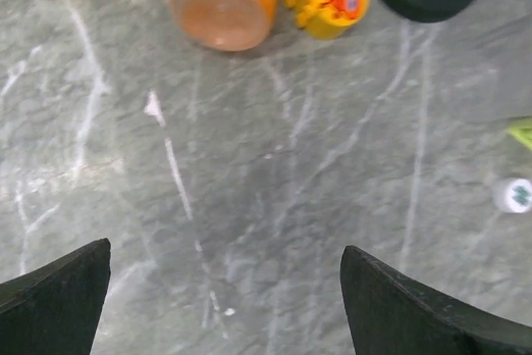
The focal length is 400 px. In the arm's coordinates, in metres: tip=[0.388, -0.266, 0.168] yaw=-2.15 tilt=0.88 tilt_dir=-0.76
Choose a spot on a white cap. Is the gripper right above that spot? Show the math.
White cap: at (515, 195)
Going straight down, the gripper lands at: (192, 222)
Gap right in the image ≈ 0.264 m
Gap up in the image ≈ 0.022 m
Image right, in the arm's axes = (cos(yaw), sin(yaw)) = (cos(-2.15), sin(-2.15)) = (-0.547, -0.837)
Image up, in the arm's axes = (-sin(yaw), cos(yaw)) = (0.837, -0.547)
Move = gap right × image right + gap up × image up = 0.264 × (-0.547, -0.837) + 0.022 × (0.837, -0.547) = (-0.126, -0.233) m
New position = tip + move = (0.388, -0.266) + (-0.126, -0.233) = (0.262, -0.499) m
Length of the move = √((-0.126)² + (-0.233)²) = 0.265 m
Lined up (within 0.02 m)? 0.265 ≥ 0.02, so no
